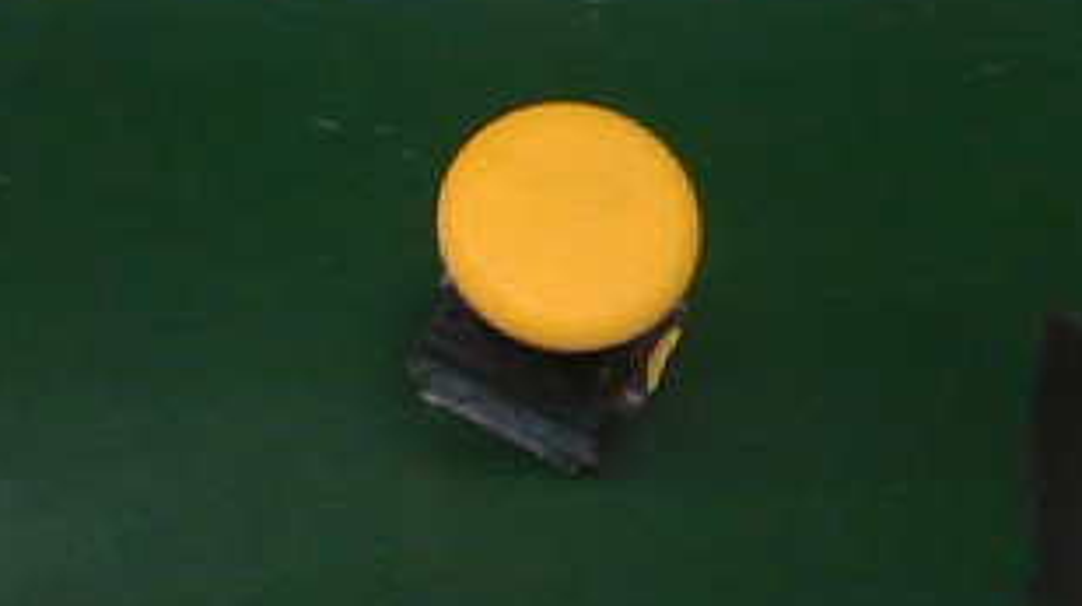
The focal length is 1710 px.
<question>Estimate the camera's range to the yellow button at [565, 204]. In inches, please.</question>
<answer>roughly 10.4 in</answer>
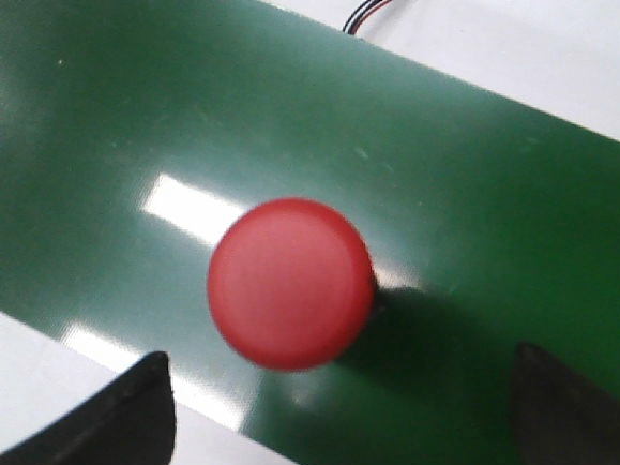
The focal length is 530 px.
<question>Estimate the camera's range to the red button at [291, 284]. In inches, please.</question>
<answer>roughly 3.6 in</answer>
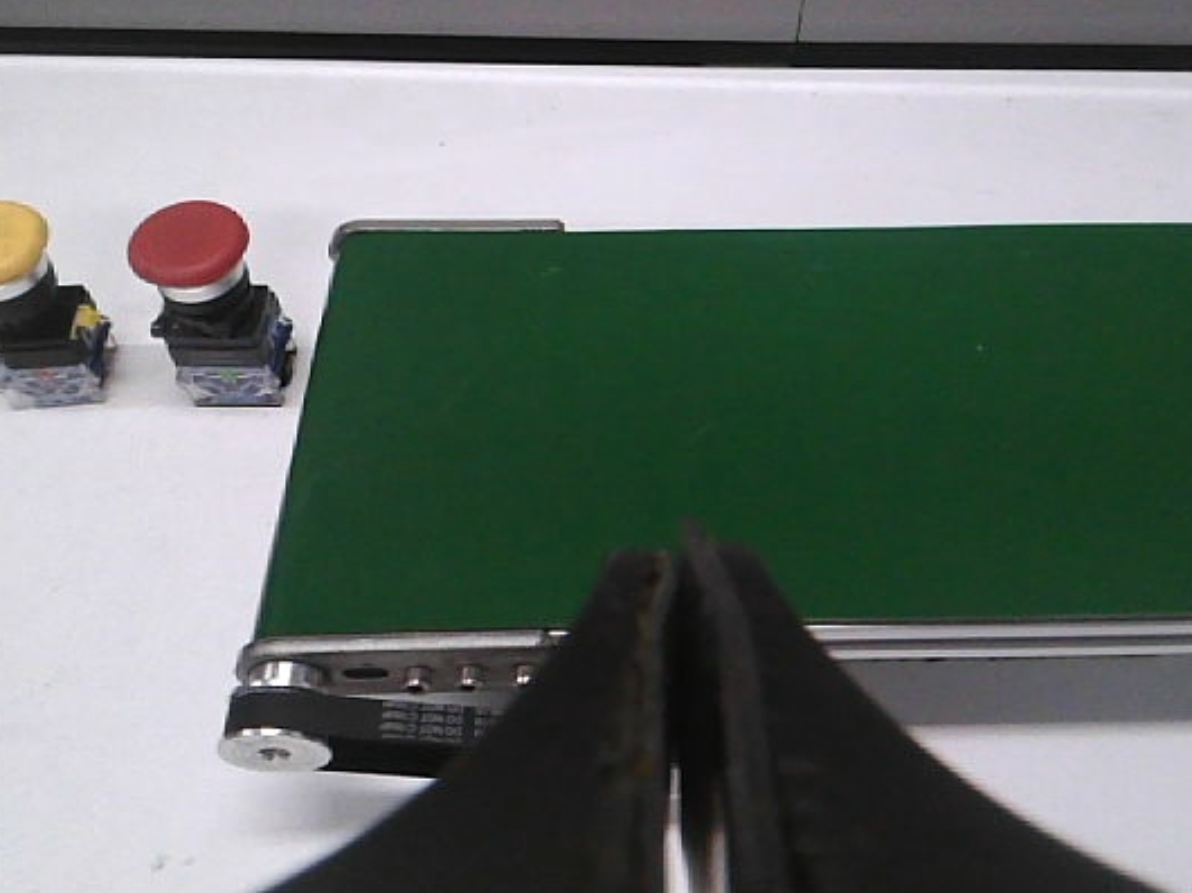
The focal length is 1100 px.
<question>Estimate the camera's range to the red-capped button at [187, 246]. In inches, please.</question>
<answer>roughly 14.4 in</answer>
